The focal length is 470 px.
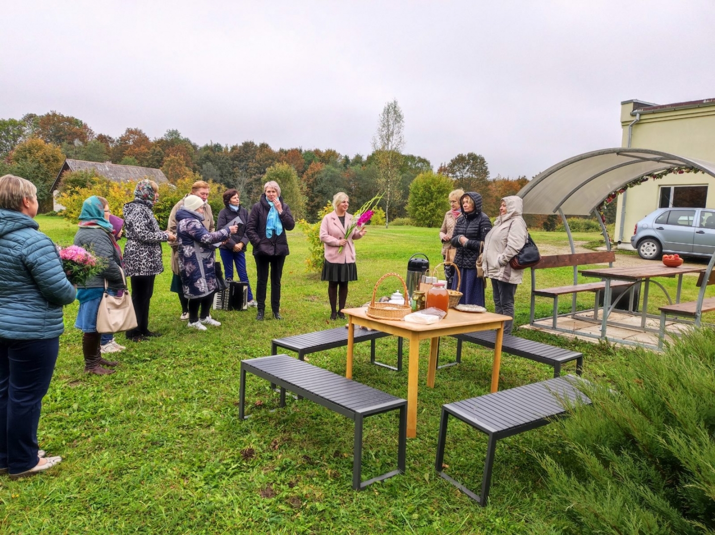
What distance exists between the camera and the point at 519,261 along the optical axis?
5.95m

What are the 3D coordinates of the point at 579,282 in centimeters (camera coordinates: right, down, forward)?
(574, 39, 1204)

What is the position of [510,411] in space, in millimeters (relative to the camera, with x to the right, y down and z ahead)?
(992, 934, 3027)

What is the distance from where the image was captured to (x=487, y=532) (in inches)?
102

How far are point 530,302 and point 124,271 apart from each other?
7165 mm

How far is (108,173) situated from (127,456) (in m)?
46.6

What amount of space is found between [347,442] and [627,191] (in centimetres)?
1761

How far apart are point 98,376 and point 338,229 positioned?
3718 mm

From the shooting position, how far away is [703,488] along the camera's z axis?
1444 millimetres

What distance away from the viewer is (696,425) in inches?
65.5

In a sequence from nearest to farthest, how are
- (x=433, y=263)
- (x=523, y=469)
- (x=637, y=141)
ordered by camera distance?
(x=523, y=469)
(x=433, y=263)
(x=637, y=141)

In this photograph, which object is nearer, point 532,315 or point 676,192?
point 532,315

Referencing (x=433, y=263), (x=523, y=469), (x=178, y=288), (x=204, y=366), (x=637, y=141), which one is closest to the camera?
(x=523, y=469)

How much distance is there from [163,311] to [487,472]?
20.7ft

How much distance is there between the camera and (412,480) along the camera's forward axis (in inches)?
121

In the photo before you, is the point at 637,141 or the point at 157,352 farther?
the point at 637,141

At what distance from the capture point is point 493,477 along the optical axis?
3.11 m

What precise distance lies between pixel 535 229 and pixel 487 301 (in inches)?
1374

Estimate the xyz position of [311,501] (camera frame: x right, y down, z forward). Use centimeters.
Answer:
(-28, 143, 285)

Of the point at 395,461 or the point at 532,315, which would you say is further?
the point at 532,315

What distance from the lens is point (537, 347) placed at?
448cm

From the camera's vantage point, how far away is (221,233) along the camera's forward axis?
6.28 m

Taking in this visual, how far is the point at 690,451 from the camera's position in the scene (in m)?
1.61
